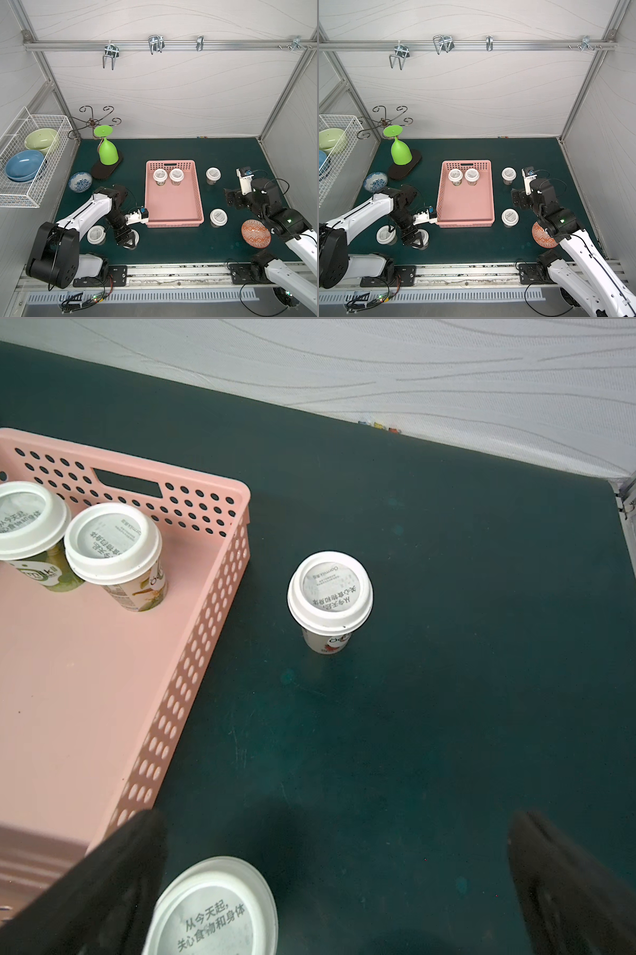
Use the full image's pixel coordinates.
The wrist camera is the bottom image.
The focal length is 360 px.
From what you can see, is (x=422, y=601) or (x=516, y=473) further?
(x=516, y=473)

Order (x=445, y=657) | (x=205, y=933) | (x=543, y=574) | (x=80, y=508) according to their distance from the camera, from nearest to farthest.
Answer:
(x=205, y=933)
(x=445, y=657)
(x=80, y=508)
(x=543, y=574)

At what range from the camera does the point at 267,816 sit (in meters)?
0.293

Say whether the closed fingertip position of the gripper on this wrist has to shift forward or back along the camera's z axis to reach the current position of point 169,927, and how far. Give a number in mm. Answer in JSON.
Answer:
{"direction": "forward", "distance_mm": 102}

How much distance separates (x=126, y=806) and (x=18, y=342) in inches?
27.71

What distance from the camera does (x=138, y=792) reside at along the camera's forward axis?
0.256 m

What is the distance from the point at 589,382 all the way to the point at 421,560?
30.6cm

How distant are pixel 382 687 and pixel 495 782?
4.96 inches

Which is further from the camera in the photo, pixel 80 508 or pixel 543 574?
pixel 543 574

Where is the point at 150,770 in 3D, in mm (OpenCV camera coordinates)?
(-121, 90, 266)

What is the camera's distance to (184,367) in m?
0.533

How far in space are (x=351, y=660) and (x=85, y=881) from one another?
30.1cm

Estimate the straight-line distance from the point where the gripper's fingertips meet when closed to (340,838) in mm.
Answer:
220

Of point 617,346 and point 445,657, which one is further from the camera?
point 617,346

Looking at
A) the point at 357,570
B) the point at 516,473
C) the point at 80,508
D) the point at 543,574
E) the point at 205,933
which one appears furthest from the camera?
the point at 516,473

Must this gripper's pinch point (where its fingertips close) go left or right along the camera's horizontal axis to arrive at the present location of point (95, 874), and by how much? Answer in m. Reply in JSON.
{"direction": "left", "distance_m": 0.048}

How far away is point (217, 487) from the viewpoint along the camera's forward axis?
0.327m

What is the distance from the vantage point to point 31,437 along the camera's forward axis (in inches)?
13.34

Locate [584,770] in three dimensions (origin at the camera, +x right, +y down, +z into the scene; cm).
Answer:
(24.9, 11.6, 32.7)

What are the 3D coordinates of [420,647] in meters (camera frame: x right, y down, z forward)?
(0.109, 0.010, 0.372)

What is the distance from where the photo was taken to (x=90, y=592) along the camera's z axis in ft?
1.212

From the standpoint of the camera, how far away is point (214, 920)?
20.3 centimetres

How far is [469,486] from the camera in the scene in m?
0.492

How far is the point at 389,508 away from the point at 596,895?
1.458 ft

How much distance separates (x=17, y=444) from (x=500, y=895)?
56.1 cm

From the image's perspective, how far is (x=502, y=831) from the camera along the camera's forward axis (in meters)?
0.300

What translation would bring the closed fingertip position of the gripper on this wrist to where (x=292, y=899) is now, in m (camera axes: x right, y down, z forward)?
(-0.022, 0.133, 0.174)
